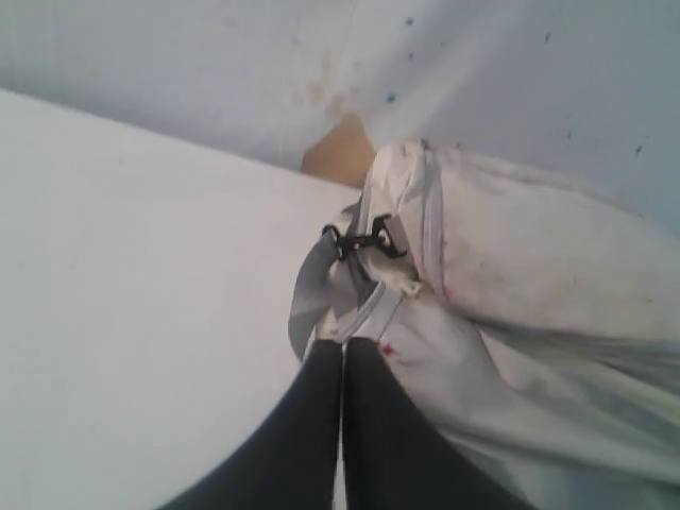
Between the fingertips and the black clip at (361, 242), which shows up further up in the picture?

The black clip at (361, 242) is further up in the picture.

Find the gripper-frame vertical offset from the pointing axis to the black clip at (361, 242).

Move the gripper 136mm down.

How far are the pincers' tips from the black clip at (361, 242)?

My estimate: 441mm.

